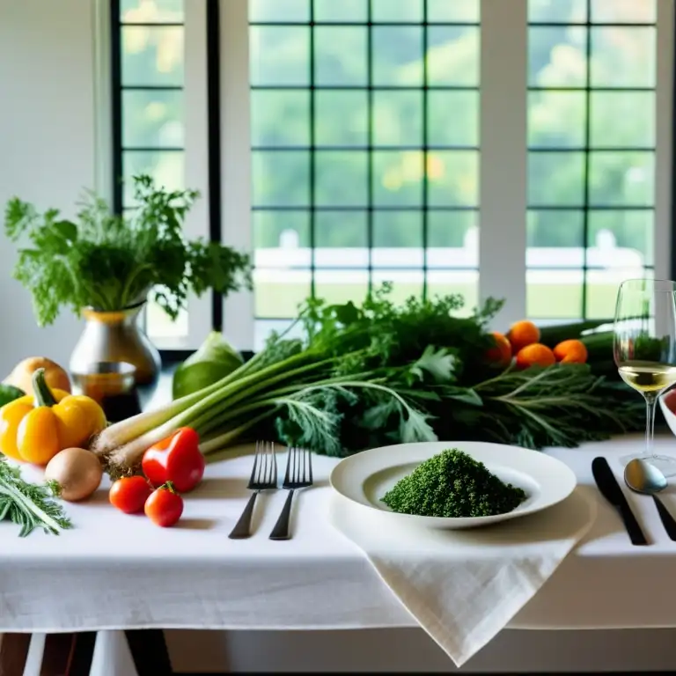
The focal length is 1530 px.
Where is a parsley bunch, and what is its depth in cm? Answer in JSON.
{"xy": [118, 255], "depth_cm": 209.3}
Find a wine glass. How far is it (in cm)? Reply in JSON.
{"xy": [651, 349], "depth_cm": 173.0}
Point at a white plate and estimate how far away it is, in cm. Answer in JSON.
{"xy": [495, 458], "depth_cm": 179.7}
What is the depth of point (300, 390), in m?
1.953
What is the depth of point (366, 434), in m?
1.915
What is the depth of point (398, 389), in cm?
190.7
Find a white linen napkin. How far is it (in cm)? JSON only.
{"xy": [466, 566], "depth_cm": 155.4}
